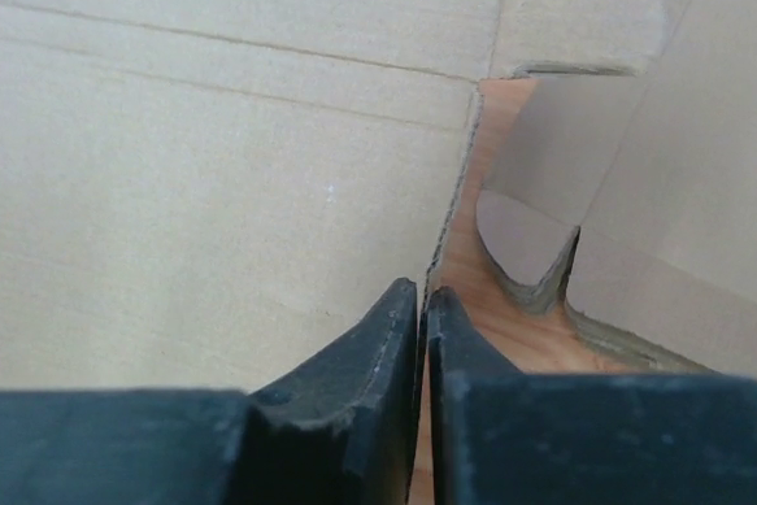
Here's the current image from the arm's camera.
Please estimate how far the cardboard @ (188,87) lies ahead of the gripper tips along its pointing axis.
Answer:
7.6 centimetres along the approach axis.
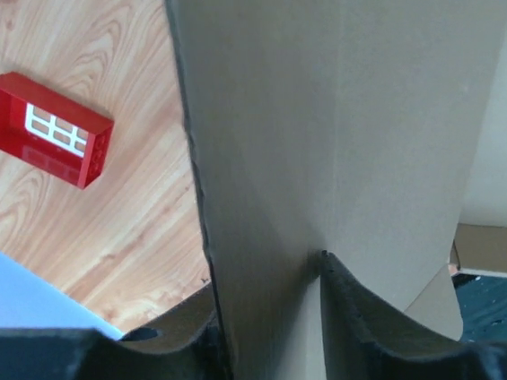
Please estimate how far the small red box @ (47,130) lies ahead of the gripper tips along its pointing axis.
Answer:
19.7 centimetres along the approach axis.
